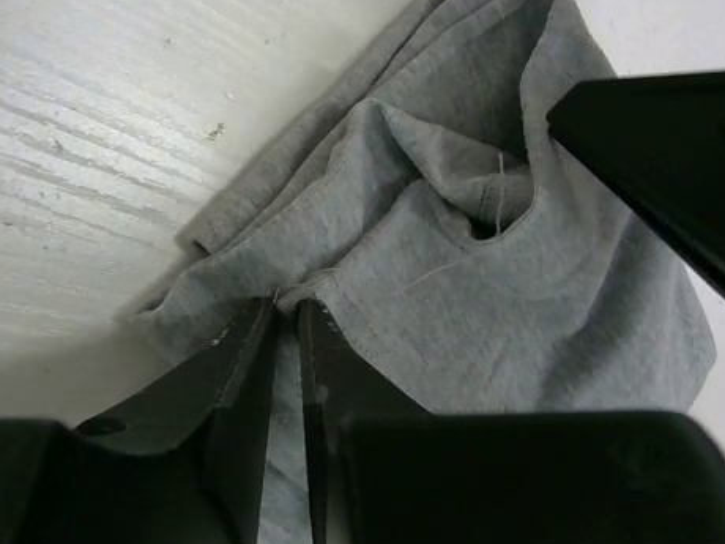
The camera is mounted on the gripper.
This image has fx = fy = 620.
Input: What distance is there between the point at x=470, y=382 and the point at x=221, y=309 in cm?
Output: 8.2 centimeters or so.
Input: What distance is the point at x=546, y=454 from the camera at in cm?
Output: Somewhere near 3.4 centimeters.
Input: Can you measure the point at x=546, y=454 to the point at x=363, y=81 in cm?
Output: About 15.2 centimeters apart.
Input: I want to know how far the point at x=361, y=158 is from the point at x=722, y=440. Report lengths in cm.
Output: Close to 38.1 centimeters.
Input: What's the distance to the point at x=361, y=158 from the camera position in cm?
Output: I'd estimate 16.2 centimeters.
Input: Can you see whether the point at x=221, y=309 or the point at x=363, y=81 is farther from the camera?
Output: The point at x=363, y=81 is the more distant one.
